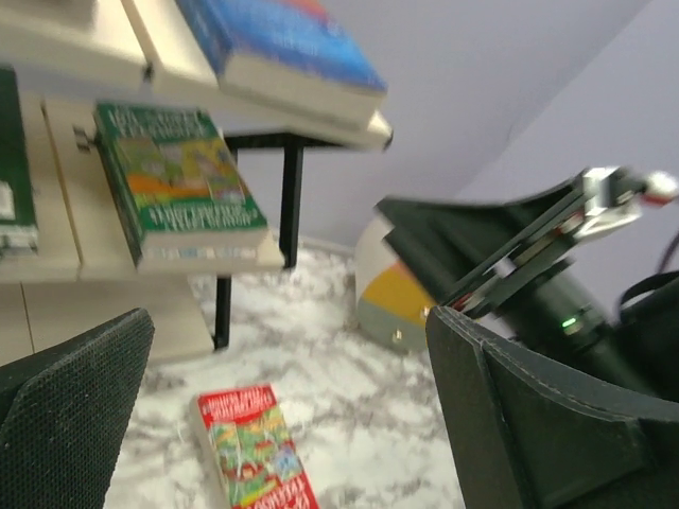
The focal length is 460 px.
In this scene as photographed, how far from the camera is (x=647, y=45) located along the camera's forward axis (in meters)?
0.82

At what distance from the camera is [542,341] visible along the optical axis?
31.3 cm

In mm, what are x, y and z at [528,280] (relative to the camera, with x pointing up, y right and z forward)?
(-17, 121, 303)

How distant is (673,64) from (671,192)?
2.040 ft

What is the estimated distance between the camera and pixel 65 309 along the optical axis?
1.856ft

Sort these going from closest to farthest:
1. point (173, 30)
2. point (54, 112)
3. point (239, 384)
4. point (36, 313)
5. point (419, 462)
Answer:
point (173, 30)
point (54, 112)
point (36, 313)
point (239, 384)
point (419, 462)

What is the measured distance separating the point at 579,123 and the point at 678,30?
18.9cm

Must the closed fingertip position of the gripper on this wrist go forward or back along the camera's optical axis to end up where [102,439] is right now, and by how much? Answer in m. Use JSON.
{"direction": "back", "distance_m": 0.040}

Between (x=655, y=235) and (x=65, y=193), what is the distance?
0.84 meters

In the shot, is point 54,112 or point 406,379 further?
point 406,379

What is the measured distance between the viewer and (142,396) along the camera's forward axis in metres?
0.58

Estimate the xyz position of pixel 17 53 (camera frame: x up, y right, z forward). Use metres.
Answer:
(0.107, -0.171, 0.233)

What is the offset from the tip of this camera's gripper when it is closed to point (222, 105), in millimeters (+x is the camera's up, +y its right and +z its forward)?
(126, -66, 173)

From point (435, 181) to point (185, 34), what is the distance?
773mm

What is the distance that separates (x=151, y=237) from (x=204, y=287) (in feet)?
1.24

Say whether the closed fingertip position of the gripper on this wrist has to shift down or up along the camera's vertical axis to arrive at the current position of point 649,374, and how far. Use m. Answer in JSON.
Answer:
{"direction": "down", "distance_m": 0.052}

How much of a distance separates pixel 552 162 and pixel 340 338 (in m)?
0.54

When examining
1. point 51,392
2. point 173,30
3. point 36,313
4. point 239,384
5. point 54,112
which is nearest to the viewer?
point 51,392

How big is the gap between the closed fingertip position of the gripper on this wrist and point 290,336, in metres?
0.67

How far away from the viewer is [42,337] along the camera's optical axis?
0.53m

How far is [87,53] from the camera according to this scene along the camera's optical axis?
0.25m

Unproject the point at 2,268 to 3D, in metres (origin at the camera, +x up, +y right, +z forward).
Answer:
(-0.011, -0.250, 0.323)

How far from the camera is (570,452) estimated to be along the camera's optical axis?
0.242ft

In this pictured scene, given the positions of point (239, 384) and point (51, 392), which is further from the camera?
point (239, 384)

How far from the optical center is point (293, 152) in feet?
1.85

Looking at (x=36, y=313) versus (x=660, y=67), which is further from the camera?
(x=660, y=67)

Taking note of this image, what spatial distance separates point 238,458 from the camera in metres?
0.58
